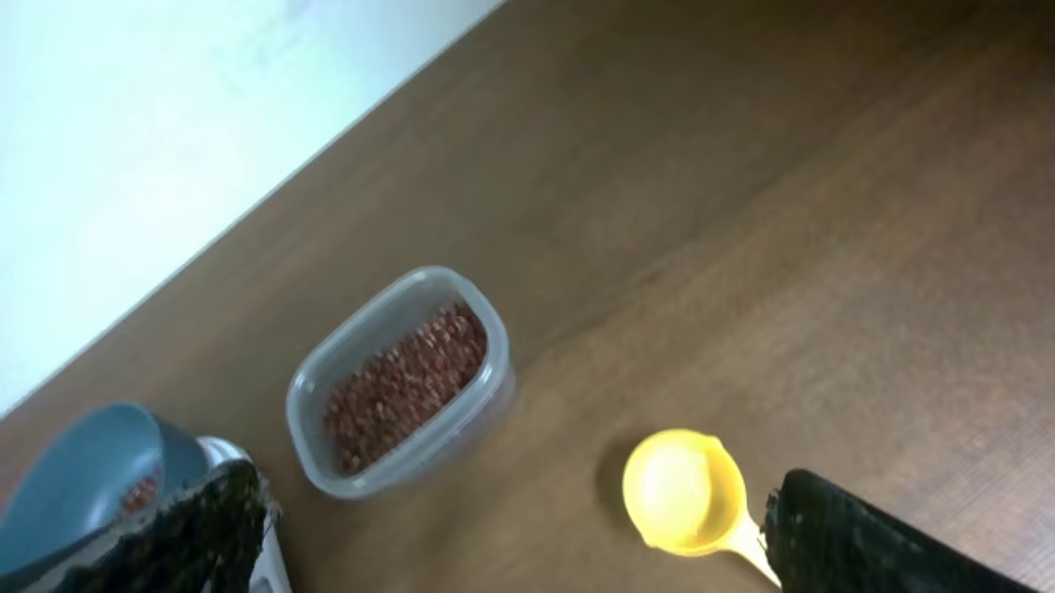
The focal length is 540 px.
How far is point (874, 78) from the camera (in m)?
0.403
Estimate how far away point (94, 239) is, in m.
0.575
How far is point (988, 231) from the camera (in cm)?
32.6
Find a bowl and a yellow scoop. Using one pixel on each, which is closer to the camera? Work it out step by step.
Bowl: pixel (431, 289), depth ~ 39.0 cm
Yellow scoop: pixel (683, 480), depth ~ 31.3 cm
Comparison: 31.3 < 39.0
Closer: yellow scoop
